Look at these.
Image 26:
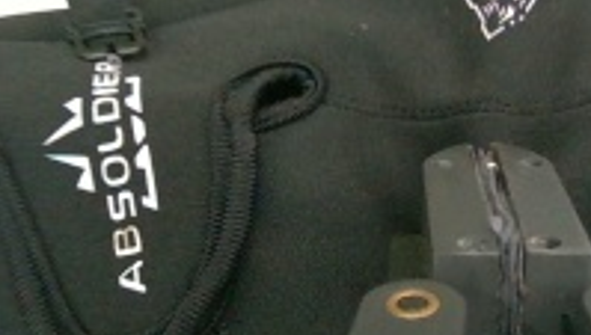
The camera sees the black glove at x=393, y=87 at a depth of 11.7 cm.
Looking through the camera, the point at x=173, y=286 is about 10.3 cm away.
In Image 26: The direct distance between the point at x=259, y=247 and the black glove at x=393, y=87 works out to 3.8 cm.
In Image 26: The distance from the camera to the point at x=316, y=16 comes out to 12.6 cm.
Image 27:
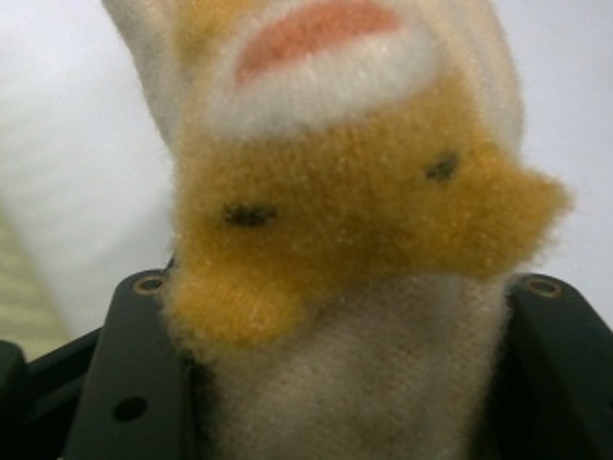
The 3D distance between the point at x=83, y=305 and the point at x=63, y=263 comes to 2.4 cm.
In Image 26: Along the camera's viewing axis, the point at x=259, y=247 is 10.6 cm out.
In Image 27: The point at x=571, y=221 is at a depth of 21.8 cm.
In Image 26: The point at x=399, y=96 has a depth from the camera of 11.6 cm.
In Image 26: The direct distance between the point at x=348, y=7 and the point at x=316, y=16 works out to 0.8 cm.
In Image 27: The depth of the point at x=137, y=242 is 20.4 cm.
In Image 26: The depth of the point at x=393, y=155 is 11.1 cm.
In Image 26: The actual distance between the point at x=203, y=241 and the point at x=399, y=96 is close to 4.2 cm.
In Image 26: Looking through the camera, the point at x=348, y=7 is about 12.9 cm away.
